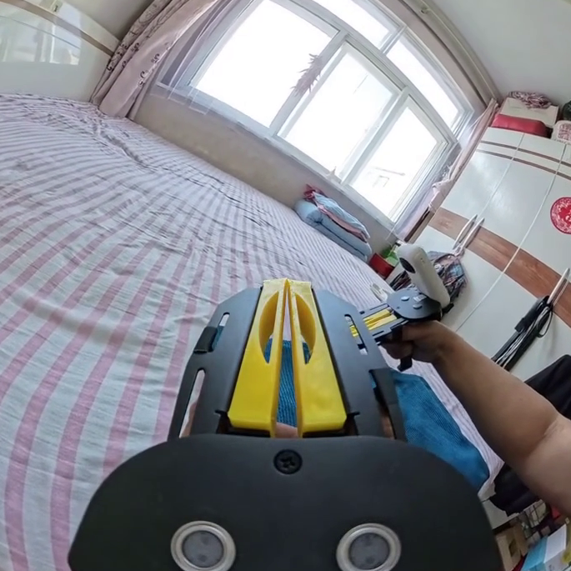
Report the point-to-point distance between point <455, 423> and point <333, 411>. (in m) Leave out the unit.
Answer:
0.85
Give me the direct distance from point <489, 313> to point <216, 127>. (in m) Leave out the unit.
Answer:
3.49
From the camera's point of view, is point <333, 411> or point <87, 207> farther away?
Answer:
point <87, 207>
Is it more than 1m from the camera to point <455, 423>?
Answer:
No.
